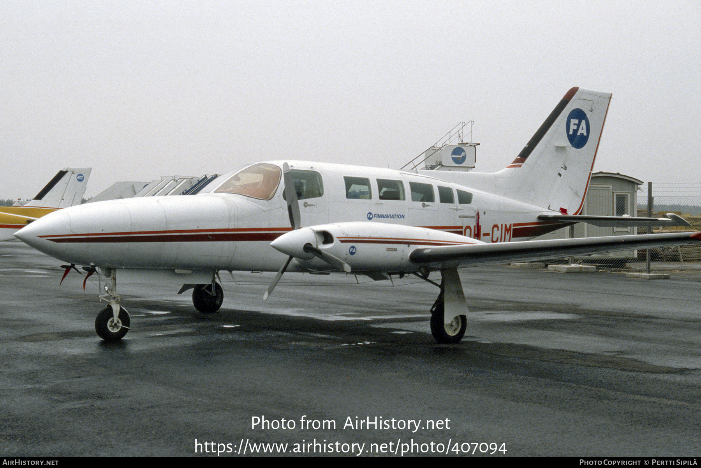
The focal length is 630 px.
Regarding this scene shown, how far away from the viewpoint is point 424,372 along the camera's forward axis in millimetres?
7238

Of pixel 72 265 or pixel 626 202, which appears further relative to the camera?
pixel 626 202

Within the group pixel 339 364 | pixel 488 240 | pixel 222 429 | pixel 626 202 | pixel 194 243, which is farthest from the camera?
pixel 626 202

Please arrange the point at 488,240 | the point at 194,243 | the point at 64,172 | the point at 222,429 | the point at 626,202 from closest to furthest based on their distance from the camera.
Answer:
the point at 222,429 → the point at 194,243 → the point at 488,240 → the point at 626,202 → the point at 64,172

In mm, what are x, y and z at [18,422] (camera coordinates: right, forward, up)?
(-2695, 5121, -1528)

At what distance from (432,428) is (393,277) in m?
15.5

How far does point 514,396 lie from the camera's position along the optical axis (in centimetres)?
613

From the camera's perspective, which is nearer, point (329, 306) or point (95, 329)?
point (95, 329)

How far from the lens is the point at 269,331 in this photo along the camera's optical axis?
33.3ft

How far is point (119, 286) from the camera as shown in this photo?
57.3 feet

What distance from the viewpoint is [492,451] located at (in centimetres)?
457

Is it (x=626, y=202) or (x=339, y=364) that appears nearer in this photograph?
(x=339, y=364)

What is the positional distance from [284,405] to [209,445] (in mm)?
1174

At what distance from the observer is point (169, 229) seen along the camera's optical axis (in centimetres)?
884

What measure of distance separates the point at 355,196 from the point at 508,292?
8.24 meters

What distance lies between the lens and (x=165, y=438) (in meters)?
4.73

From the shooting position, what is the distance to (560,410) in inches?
222

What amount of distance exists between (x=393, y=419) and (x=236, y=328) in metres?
5.52

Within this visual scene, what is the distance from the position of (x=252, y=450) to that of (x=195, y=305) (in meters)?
8.03

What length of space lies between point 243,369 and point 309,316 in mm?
4678

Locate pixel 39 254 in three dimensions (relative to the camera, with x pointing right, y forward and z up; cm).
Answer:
(-1776, 3603, -118)

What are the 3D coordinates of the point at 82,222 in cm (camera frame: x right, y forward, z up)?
(-353, 832, 15)

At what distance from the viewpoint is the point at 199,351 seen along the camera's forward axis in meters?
8.29
